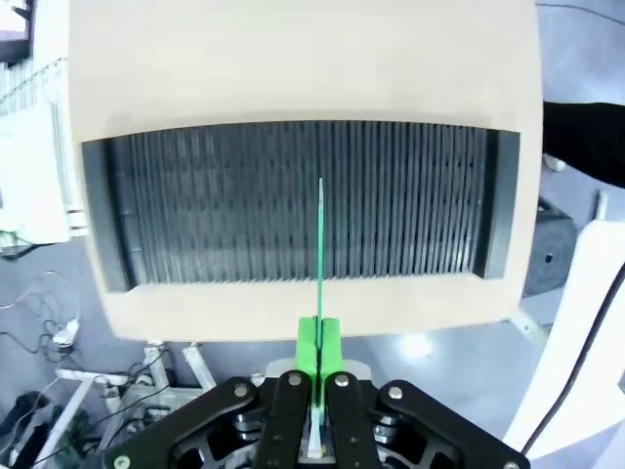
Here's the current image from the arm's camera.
Has the point at [49, 395] got more than 39 inches of space between it and the camera? Answer yes or no. yes
How far is the board at [410, 205] from where the picture was taken? 14.9 inches
please estimate depth for the point at [229, 206] 14.5 inches
Depth reading at the point at [386, 67]? 13.6 inches
Of the point at [209, 375] and the point at [196, 38], which sits deeper in the scene? the point at [209, 375]
How far back from the lens is the point at [451, 325]? 18.2 inches
does the camera sit more than 7.8 inches from the point at [246, 203]
Answer yes or no. yes
